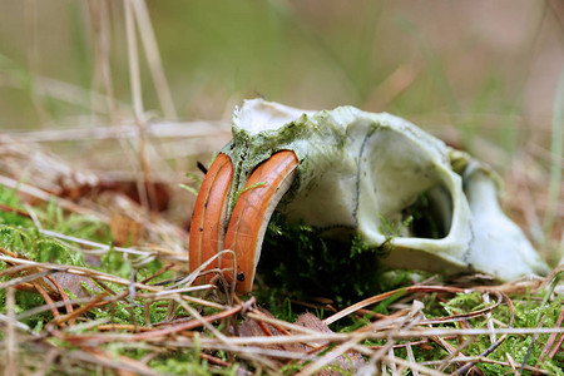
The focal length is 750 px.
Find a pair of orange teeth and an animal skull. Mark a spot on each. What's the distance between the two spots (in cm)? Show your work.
Pair of orange teeth: at (241, 217), depth ≈ 16.1 cm
Animal skull: at (352, 192), depth ≈ 18.3 cm
Difference in the image plane ≈ 2.7 cm
Depth difference = 18.3 - 16.1 = 2.2 cm
Straight-line distance = √(difference in the image plane² + depth difference²) = √(2.7² + 2.2²) = 3.5 cm
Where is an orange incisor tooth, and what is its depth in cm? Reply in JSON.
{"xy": [256, 216], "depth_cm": 16.1}
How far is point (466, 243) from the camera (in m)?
0.201
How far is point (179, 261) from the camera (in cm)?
21.5
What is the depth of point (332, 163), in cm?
17.6
